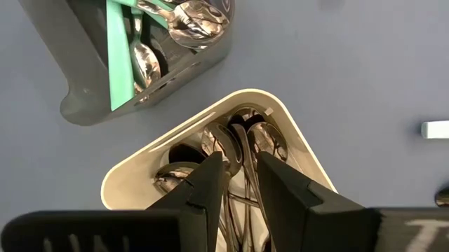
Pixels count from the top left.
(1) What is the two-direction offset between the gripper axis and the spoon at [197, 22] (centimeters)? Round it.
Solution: 3 to the left; 7 up
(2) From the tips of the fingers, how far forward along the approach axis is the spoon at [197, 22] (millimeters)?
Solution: 92
